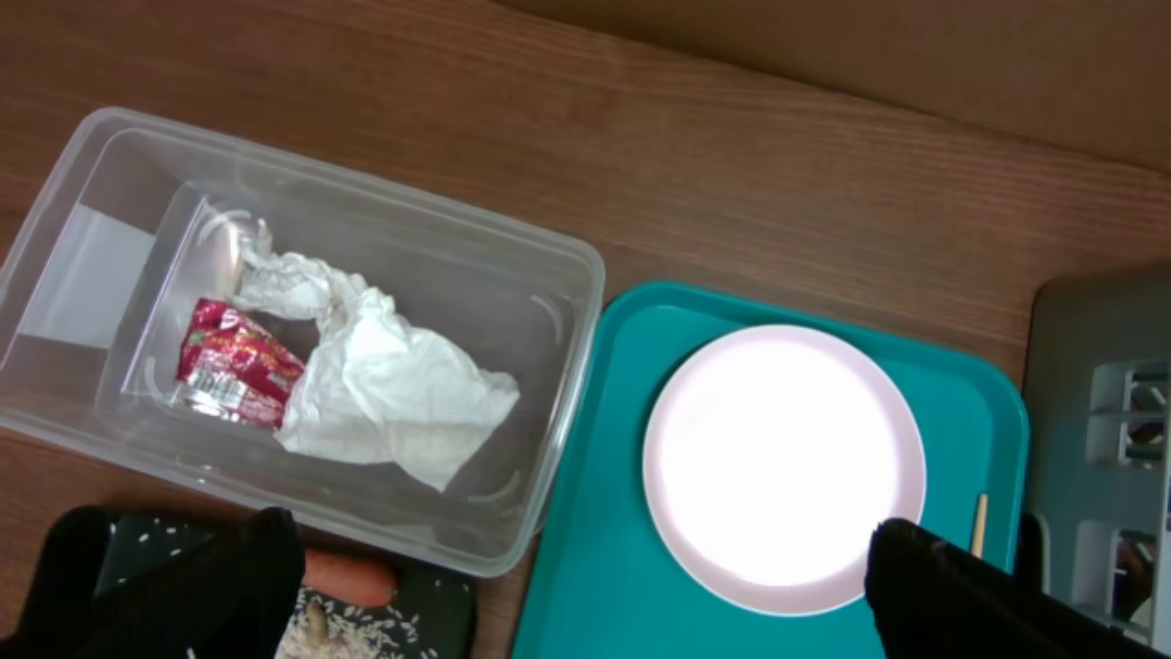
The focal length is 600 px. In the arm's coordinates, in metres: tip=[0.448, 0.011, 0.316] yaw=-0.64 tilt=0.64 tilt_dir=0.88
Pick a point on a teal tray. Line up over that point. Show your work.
Teal tray: at (615, 604)
Where the gripper would land: (568, 465)
Gap right in the image ≈ 0.033 m
Gap up in the image ≈ -0.091 m
Image right, in the arm's axes = (cos(yaw), sin(yaw)) = (cos(-0.64), sin(-0.64)) = (0.802, -0.597)
Image up, in the arm's axes = (-sin(yaw), cos(yaw)) = (0.597, 0.802)
Move = gap right × image right + gap up × image up = 0.033 × (0.802, -0.597) + (-0.091) × (0.597, 0.802) = (-0.028, -0.093) m
Goal = tip + move = (0.448, 0.011) + (-0.028, -0.093) = (0.420, -0.082) m
Distance to move = √((-0.028)² + (-0.093)²) = 0.097 m
Lined up to begin with (within 0.02 m)? 0.097 ≥ 0.02, so no
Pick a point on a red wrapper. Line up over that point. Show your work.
Red wrapper: at (242, 368)
Where the gripper would land: (568, 465)
Gap right in the image ≈ -0.211 m
Gap up in the image ≈ 0.059 m
Image right, in the arm's axes = (cos(yaw), sin(yaw)) = (cos(-0.64), sin(-0.64)) = (0.802, -0.597)
Image up, in the arm's axes = (-sin(yaw), cos(yaw)) = (0.597, 0.802)
Move = gap right × image right + gap up × image up = -0.211 × (0.802, -0.597) + 0.059 × (0.597, 0.802) = (-0.134, 0.173) m
Goal = tip + move = (0.448, 0.011) + (-0.134, 0.173) = (0.314, 0.184) m
Distance to move = √((-0.134)² + 0.173²) = 0.219 m
Lined up to begin with (within 0.02 m)? 0.219 ≥ 0.02, so no
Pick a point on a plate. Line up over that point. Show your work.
Plate: at (782, 451)
Where the gripper would land: (568, 465)
Gap right in the image ≈ 0.146 m
Gap up in the image ≈ 0.010 m
Image right, in the arm's axes = (cos(yaw), sin(yaw)) = (cos(-0.64), sin(-0.64)) = (0.802, -0.597)
Image up, in the arm's axes = (-sin(yaw), cos(yaw)) = (0.597, 0.802)
Move = gap right × image right + gap up × image up = 0.146 × (0.802, -0.597) + 0.010 × (0.597, 0.802) = (0.123, -0.079) m
Goal = tip + move = (0.448, 0.011) + (0.123, -0.079) = (0.571, -0.068) m
Distance to move = √(0.123² + (-0.079)²) = 0.146 m
Lined up to begin with (within 0.02 m)? 0.146 ≥ 0.02, so no
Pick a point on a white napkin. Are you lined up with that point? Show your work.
White napkin: at (396, 401)
Where the gripper would land: (568, 465)
Gap right in the image ≈ -0.109 m
Gap up in the image ≈ 0.040 m
Image right, in the arm's axes = (cos(yaw), sin(yaw)) = (cos(-0.64), sin(-0.64)) = (0.802, -0.597)
Image up, in the arm's axes = (-sin(yaw), cos(yaw)) = (0.597, 0.802)
Move = gap right × image right + gap up × image up = -0.109 × (0.802, -0.597) + 0.040 × (0.597, 0.802) = (-0.064, 0.097) m
Goal = tip + move = (0.448, 0.011) + (-0.064, 0.097) = (0.384, 0.108) m
Distance to move = √((-0.064)² + 0.097²) = 0.116 m
Lined up (within 0.02 m)? 0.116 ≥ 0.02, so no
